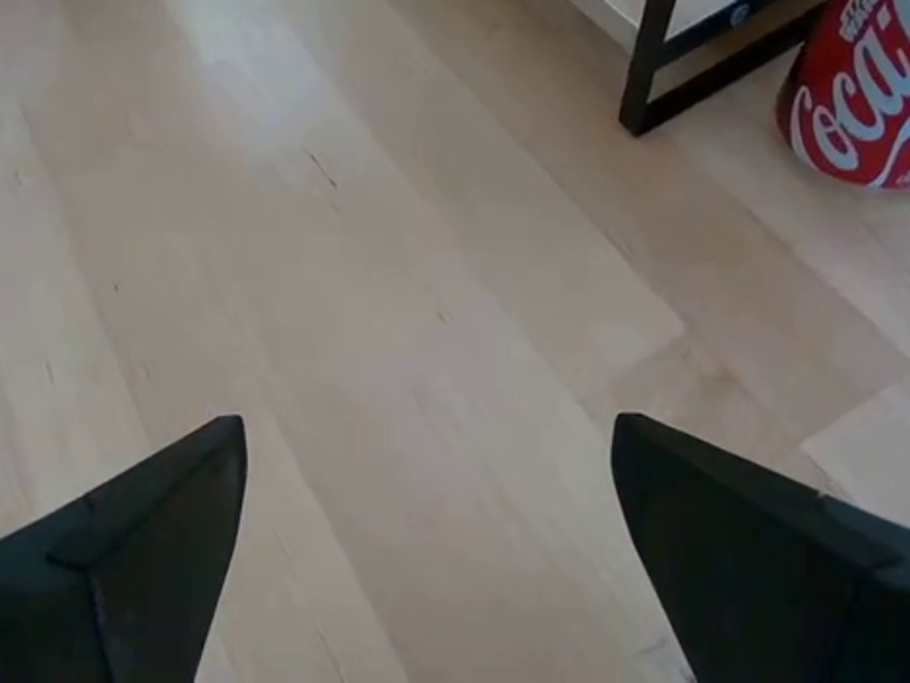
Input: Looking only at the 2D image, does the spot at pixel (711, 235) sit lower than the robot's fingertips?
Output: No.
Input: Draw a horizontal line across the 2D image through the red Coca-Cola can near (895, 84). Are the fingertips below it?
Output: Yes.
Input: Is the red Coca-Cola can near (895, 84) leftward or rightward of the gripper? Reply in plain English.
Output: For alignment with the red Coca-Cola can near (895, 84), the direction of travel is right.
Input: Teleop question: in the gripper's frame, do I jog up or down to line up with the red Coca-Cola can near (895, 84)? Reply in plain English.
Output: In gripper coordinates, pointing straight at the red Coca-Cola can near (895, 84) requires the gripper to move up.
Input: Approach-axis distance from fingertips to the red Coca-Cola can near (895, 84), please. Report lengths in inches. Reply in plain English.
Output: Only counting the approach direction, the red Coca-Cola can near (895, 84) is forward of the fingertip plane by 4.1 in.
